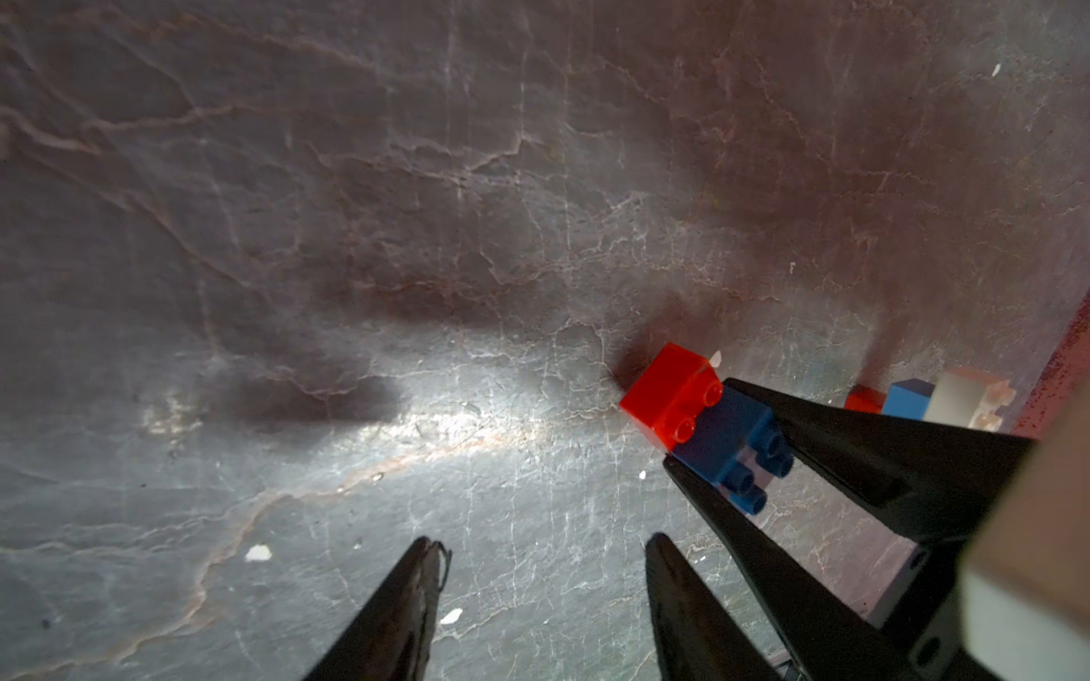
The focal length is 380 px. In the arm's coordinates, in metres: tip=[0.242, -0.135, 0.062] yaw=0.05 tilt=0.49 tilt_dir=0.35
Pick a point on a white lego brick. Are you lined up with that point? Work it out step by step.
White lego brick: pixel (971, 393)
Going straight down, the gripper lands at: (476, 443)
Offset right in the picture ≈ 0.259 m
Offset up in the picture ≈ -0.017 m (measured in the arm's xy plane; from this camera angle, the point appears above the landing spot)
Picture right, in the arm's axes = (cos(yaw), sin(yaw)) = (cos(0.05), sin(0.05)) = (0.999, 0.050)
Picture up, in the arm's axes = (-sin(yaw), cos(yaw)) = (-0.050, 0.999)
Move = offset right × picture right + offset up × picture up = 0.259 × (0.999, 0.050) + (-0.017) × (-0.050, 0.999) = (0.260, -0.004) m
New position = tip + move = (0.242, -0.135) + (0.260, -0.004) = (0.502, -0.139) m
Distance to move = √(0.260² + (-0.004)²) = 0.260 m
Lined up (within 0.02 m)? 0.260 ≥ 0.02, so no
